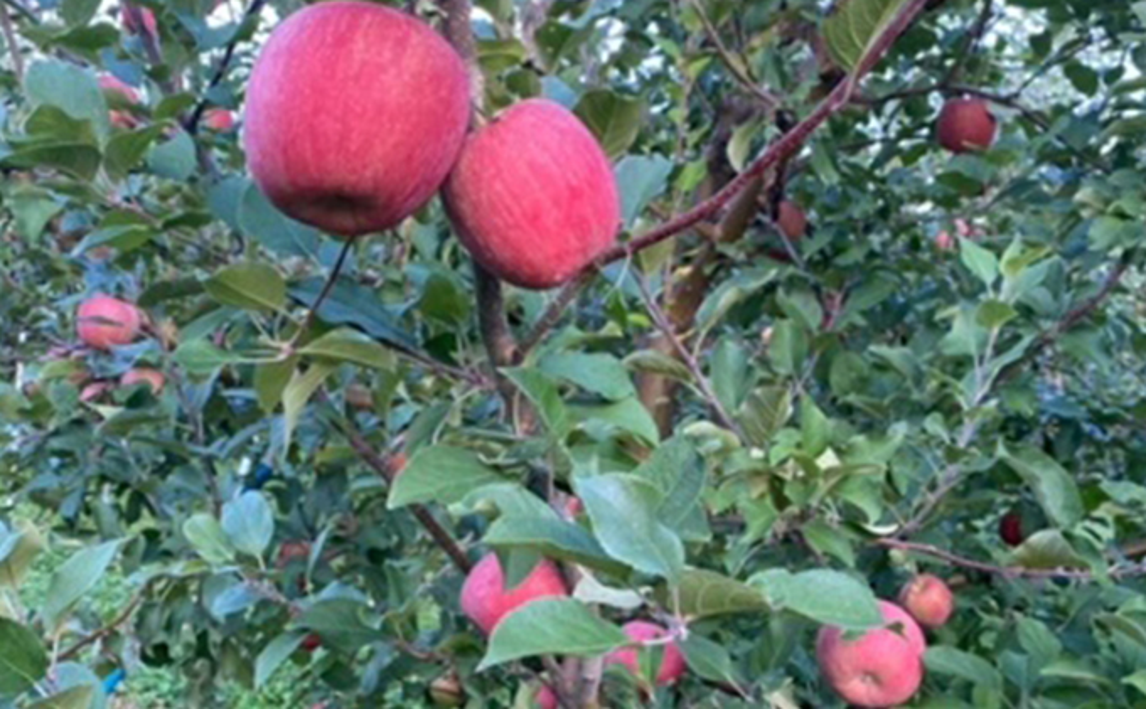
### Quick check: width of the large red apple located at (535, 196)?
Approximately 3.2 inches.

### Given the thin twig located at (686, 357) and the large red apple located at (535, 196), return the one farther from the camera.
The thin twig.

